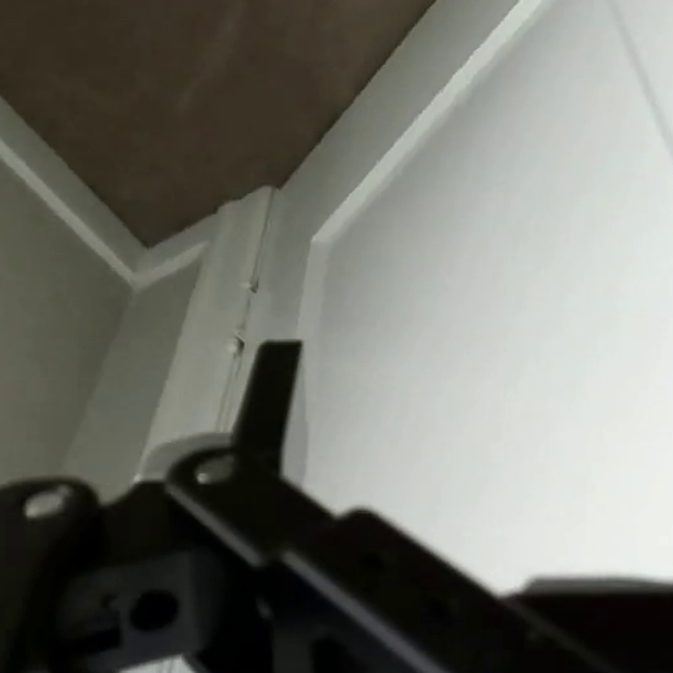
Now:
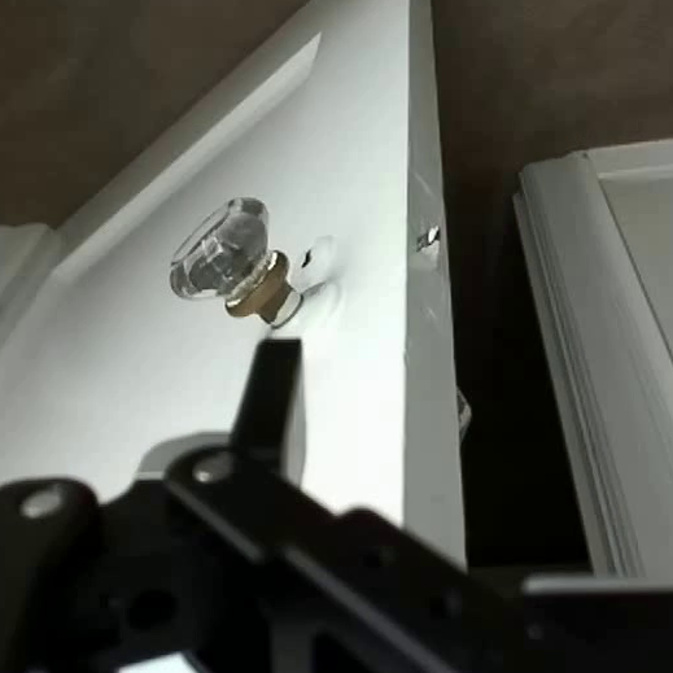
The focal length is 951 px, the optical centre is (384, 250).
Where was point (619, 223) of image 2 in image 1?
out of view
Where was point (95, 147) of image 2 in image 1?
[287, 90]
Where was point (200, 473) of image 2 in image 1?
on the gripper
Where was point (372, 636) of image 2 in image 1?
on the gripper
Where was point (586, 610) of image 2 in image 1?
on the gripper
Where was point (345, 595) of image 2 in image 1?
on the gripper
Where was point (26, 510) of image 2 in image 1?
on the gripper
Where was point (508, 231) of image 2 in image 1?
out of view
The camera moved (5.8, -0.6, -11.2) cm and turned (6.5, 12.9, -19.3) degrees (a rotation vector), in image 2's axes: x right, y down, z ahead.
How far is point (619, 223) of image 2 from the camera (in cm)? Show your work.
Same point in image 1: out of view, so can't triangulate
Estimated depth: about 121.8 cm
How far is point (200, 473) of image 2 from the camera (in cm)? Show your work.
Same point in image 1: it moves with the camera, so can't triangulate
Estimated depth: about 11.3 cm
